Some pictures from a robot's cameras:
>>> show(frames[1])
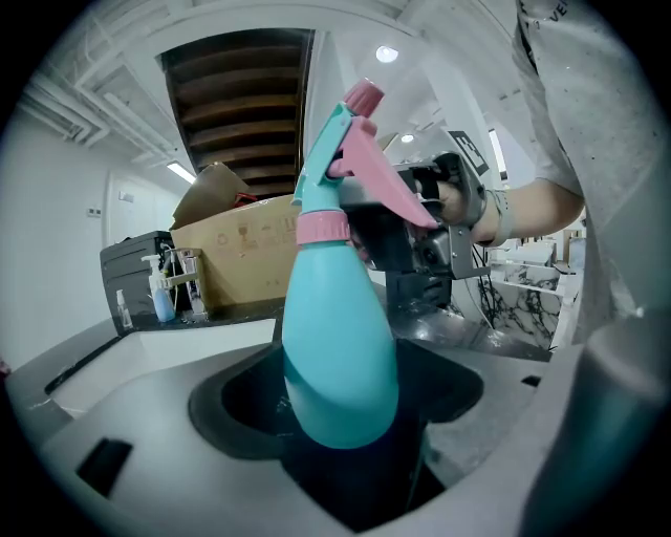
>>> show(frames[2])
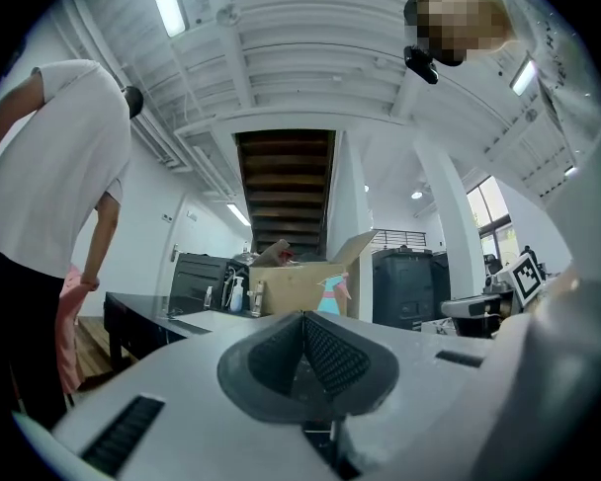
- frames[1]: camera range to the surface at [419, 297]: 95.5 cm
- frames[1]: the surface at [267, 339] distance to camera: 24.9 cm
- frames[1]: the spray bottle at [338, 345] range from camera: 6.6 cm
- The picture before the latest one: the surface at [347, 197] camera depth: 10.3 cm
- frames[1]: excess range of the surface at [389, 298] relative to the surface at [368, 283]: 26.1 cm
